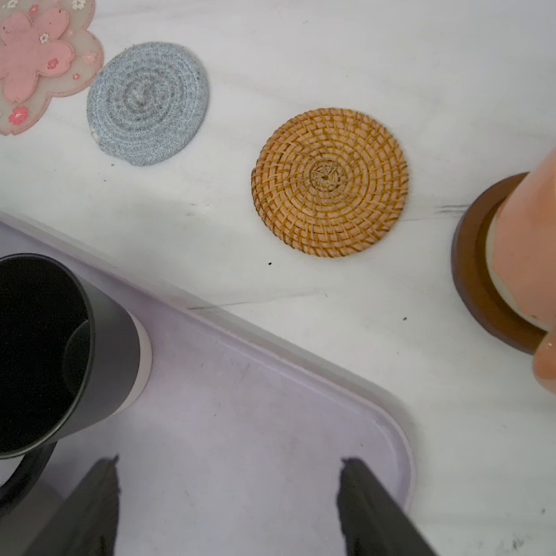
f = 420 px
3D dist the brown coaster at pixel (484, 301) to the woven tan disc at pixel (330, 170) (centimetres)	12.5
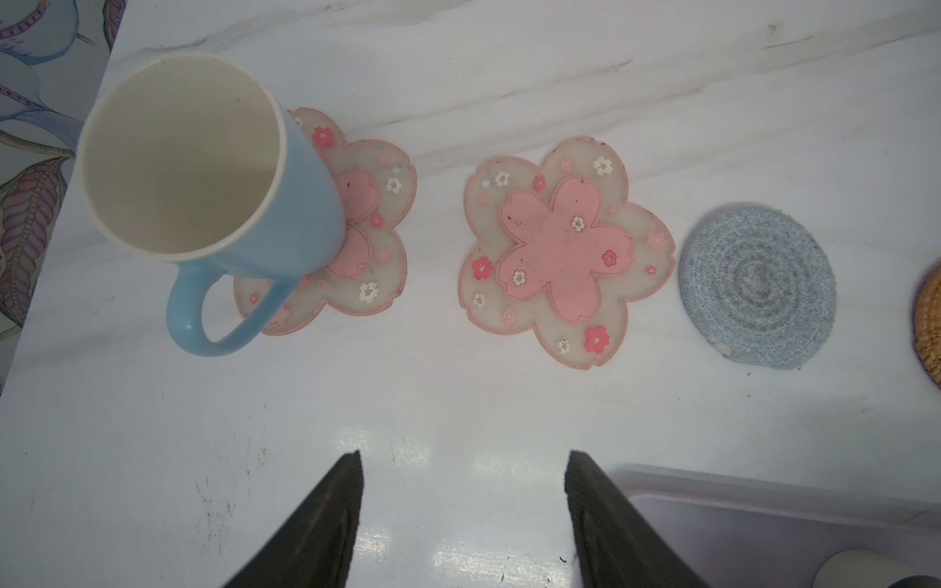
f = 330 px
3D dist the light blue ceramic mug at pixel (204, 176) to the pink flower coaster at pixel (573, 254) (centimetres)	22.7
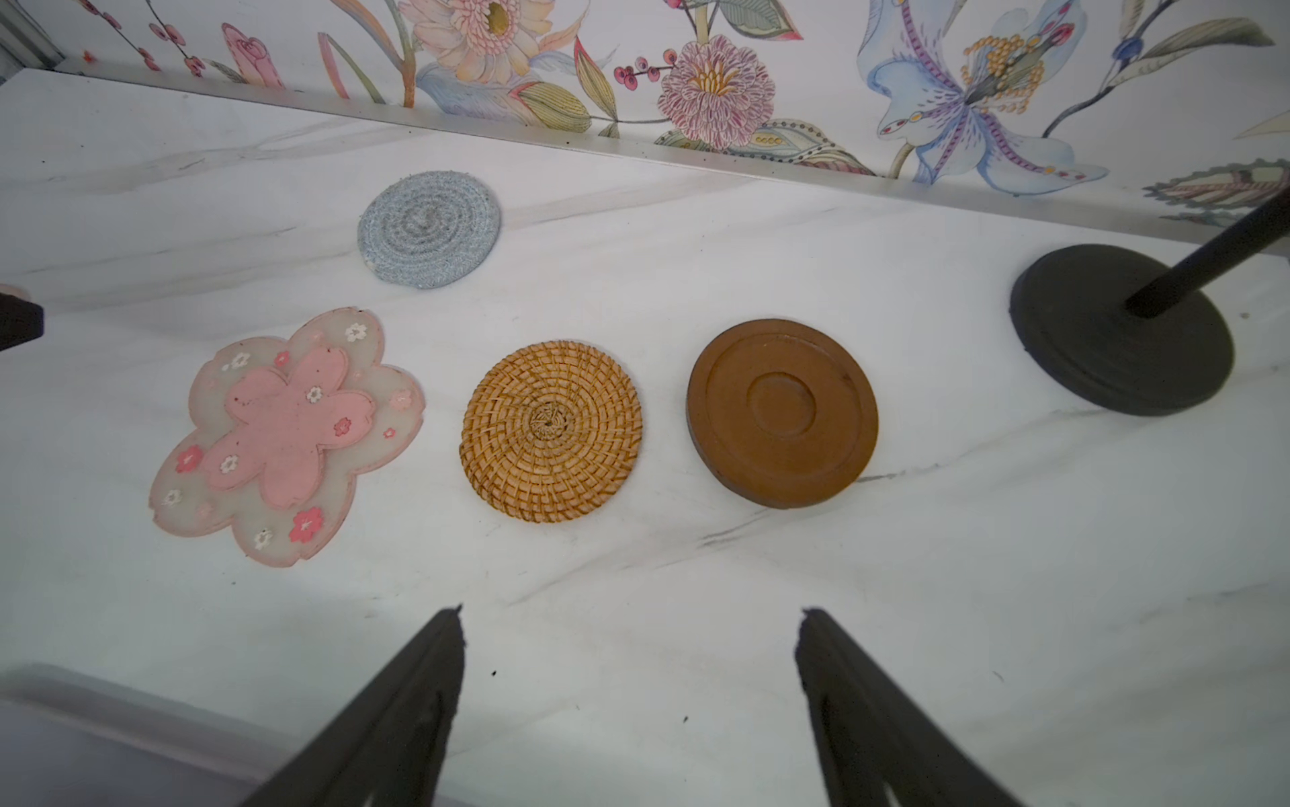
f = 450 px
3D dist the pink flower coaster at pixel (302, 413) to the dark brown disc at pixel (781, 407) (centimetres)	29.5
